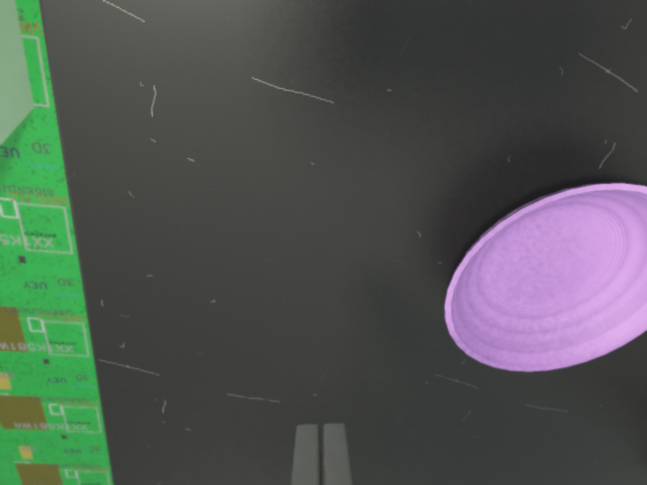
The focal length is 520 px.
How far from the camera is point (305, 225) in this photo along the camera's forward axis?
0.840ft

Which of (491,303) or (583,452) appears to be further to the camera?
(583,452)

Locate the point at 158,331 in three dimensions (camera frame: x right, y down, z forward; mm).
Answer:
(-92, 50, 293)

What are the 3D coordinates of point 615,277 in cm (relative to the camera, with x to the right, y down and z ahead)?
(15.8, 1.9, 28.4)

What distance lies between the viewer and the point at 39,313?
3.696 feet

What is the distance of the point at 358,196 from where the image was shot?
0.248 metres

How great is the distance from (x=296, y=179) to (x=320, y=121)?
0.098 ft

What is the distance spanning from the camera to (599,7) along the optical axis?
20.3cm

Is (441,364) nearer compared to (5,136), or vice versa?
(441,364)

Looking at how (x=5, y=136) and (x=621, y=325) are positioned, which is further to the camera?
(x=5, y=136)

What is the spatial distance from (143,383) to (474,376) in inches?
8.20

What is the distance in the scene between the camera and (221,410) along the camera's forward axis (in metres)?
0.340

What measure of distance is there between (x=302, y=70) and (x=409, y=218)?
0.297 ft

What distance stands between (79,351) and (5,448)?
1.546 ft

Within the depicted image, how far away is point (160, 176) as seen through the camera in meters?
0.234

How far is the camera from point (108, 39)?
0.646ft

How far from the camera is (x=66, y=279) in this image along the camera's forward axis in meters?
1.075

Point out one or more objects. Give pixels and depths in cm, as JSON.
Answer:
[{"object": "bowl", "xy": [554, 280], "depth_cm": 28.6}]
